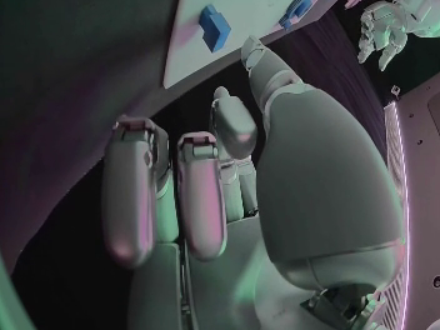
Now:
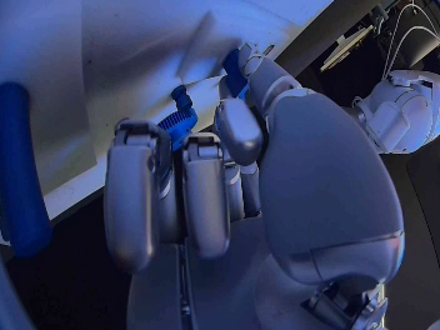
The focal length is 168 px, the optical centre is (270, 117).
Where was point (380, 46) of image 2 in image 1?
out of view
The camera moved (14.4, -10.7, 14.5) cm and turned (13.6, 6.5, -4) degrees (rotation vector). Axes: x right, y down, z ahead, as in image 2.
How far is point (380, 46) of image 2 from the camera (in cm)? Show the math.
Same point in image 1: out of view, so can't triangulate
Estimated depth ≈ 198.2 cm
